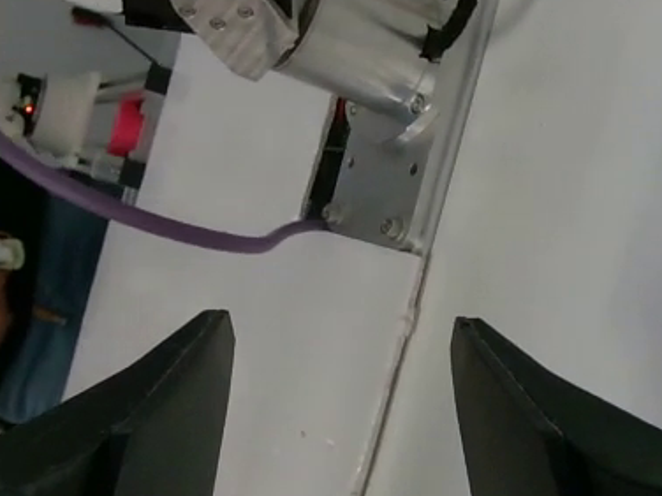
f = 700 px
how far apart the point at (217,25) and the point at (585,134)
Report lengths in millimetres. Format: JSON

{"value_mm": 153}

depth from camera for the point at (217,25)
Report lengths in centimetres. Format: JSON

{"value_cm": 28.3}

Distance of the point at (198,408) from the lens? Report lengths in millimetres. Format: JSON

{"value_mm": 119}

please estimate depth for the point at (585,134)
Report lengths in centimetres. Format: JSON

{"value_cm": 26.3}

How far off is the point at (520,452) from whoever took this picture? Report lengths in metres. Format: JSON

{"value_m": 0.092}

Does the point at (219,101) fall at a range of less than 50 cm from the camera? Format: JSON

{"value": false}

